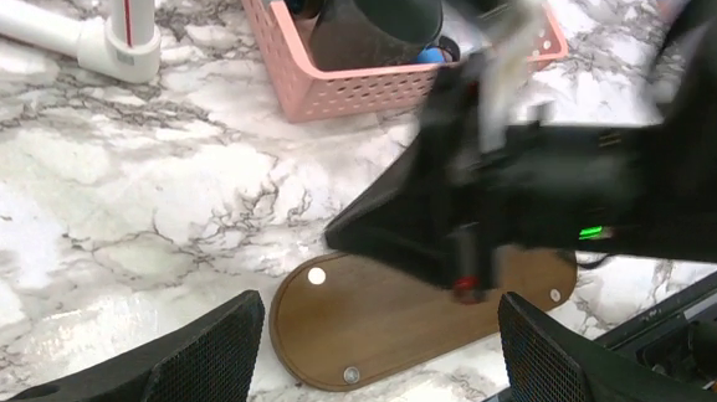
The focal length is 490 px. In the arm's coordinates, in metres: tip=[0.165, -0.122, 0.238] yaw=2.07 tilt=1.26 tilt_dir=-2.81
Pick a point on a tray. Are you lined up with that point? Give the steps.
Tray: pixel (373, 329)
Going straight down, the gripper lands at: (241, 366)
Error right in the picture ≈ 0.089 m
Error up in the picture ≈ 0.030 m
Picture right, in the arm's axes = (cos(yaw), sin(yaw)) = (cos(2.07), sin(2.07)) = (-0.479, 0.878)
Picture up, in the arm's axes = (-sin(yaw), cos(yaw)) = (-0.878, -0.479)
Move = error right × picture right + error up × picture up = 0.089 × (-0.479, 0.878) + 0.030 × (-0.878, -0.479) = (-0.069, 0.064) m
New position = tip + move = (0.165, -0.122) + (-0.069, 0.064) = (0.096, -0.058) m
Distance to move = √((-0.069)² + 0.064²) = 0.094 m
Lined up (within 0.02 m)? 0.094 ≥ 0.02, so no
